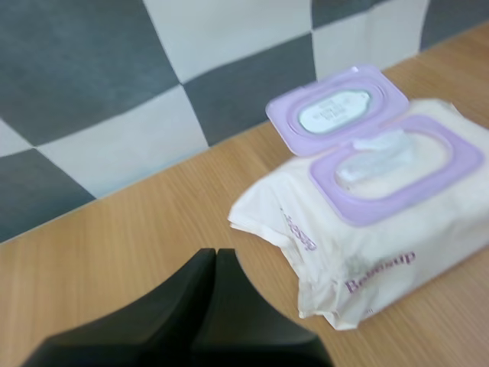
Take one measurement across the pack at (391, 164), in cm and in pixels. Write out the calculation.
Actual size ≈ 18.2 cm
Endpoints: (270, 241), (466, 118)
Apparent size = √((466 − 270)² + (241 − 118)²) = 231 px
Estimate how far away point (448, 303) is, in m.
0.22
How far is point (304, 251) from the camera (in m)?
0.23
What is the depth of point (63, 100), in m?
0.26
